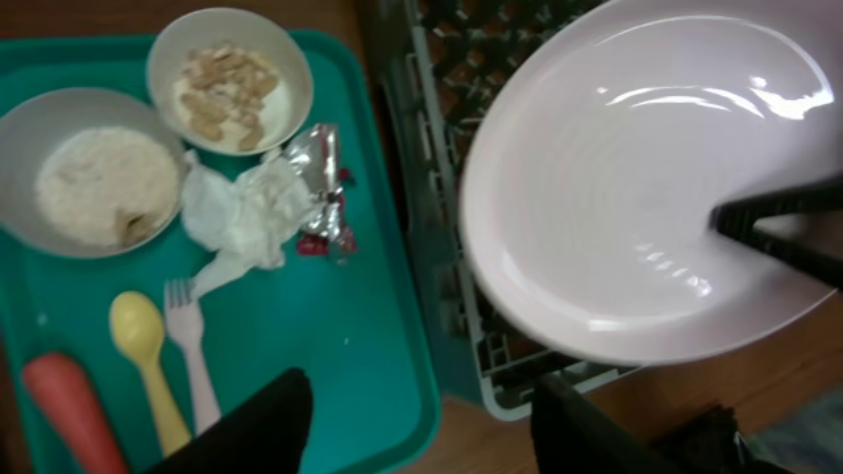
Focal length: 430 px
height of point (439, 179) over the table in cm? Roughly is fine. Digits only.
8
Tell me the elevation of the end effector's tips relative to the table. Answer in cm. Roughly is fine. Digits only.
30
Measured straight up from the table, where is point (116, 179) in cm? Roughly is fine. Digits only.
0
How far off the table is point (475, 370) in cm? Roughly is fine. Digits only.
8
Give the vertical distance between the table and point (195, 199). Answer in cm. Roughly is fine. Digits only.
4
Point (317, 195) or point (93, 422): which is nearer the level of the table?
point (93, 422)
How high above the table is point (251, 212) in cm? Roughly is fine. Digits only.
2
